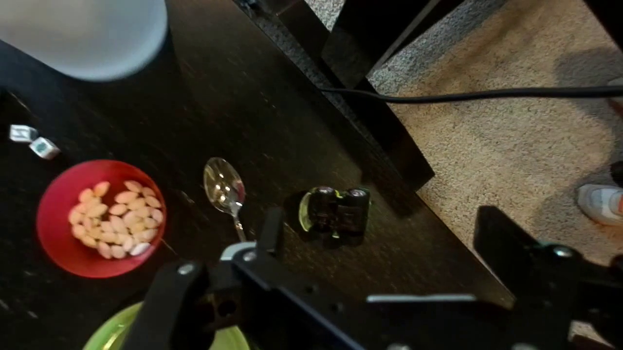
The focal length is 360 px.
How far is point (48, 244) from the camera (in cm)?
35.6
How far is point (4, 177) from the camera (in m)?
0.397
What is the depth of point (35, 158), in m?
0.404
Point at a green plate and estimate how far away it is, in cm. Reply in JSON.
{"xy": [111, 327], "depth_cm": 38.8}
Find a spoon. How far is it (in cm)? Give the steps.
Pixel: (224, 186)
Opposite edges: (213, 205), (244, 193)
Size in pixels = √((244 − 213)² + (205 − 193)²) = 33 px
Actual size ≈ 3.9 cm
Distance from the camera = focal length × actual size ÷ size in pixels = 360 × 3.9 ÷ 33 = 42.5 cm
